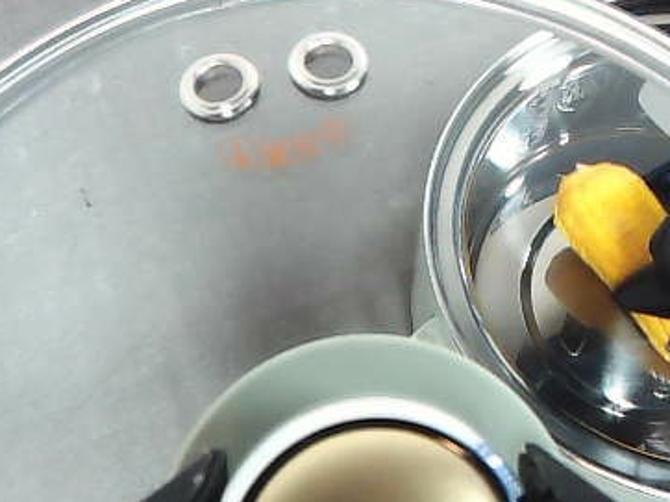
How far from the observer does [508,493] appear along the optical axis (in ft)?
0.356

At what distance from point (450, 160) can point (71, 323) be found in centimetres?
25.9

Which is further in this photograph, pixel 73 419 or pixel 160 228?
pixel 160 228

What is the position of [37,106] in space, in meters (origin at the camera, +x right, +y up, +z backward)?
(-0.069, 0.034, -0.204)

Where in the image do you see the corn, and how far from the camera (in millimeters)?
[622,241], 307 millimeters

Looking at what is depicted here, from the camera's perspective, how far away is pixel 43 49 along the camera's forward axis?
0.195 metres

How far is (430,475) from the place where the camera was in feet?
0.353

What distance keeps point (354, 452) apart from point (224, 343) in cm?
39.8

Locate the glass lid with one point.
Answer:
(47,288)

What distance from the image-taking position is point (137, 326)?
1.676ft

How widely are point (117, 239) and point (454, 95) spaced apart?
226mm

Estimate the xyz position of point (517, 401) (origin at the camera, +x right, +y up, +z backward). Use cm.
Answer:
(2.9, -2.4, -13.2)

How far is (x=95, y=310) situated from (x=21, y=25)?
9.13 inches

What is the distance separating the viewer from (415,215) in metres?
0.510

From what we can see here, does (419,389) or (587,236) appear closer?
(419,389)

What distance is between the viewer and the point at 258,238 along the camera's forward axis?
523 mm

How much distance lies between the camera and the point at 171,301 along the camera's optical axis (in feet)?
1.690

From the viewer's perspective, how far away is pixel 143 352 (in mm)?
504

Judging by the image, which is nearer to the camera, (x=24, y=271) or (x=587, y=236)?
(x=587, y=236)
